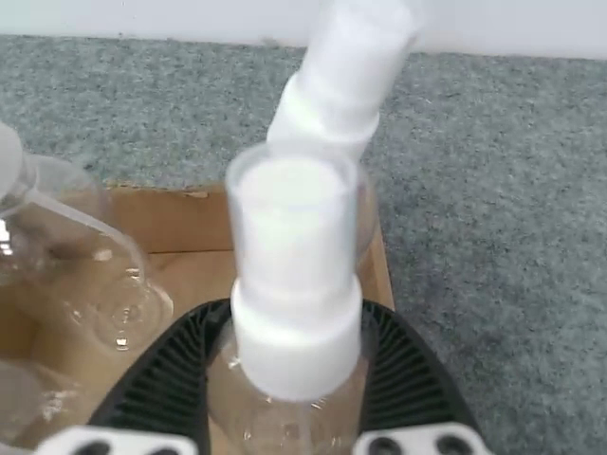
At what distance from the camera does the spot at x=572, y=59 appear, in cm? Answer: 31.4
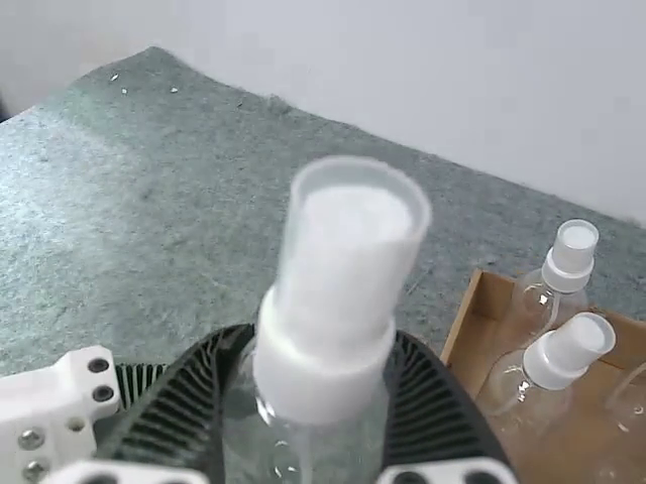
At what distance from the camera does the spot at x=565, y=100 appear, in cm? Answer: 38.5
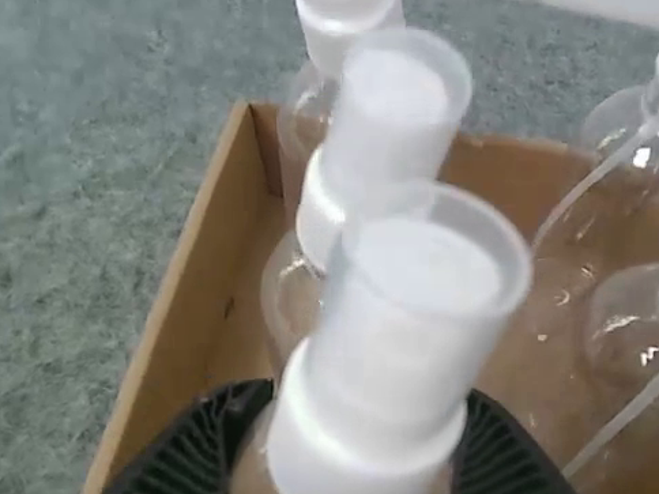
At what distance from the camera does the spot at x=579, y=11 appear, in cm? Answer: 33.6
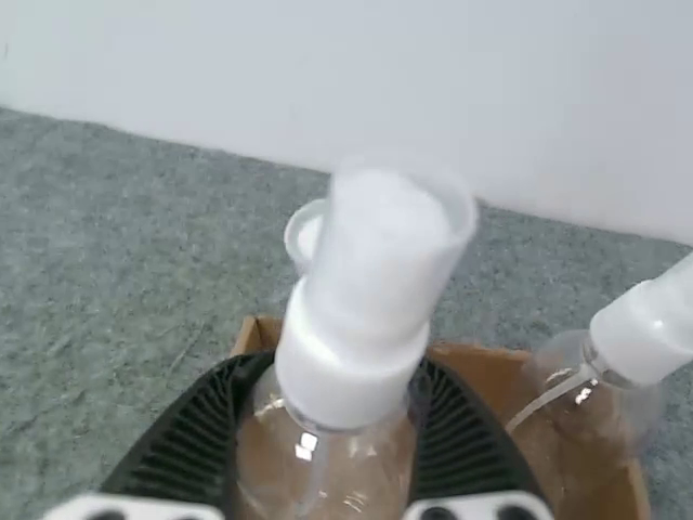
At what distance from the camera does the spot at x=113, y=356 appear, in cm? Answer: 25.0
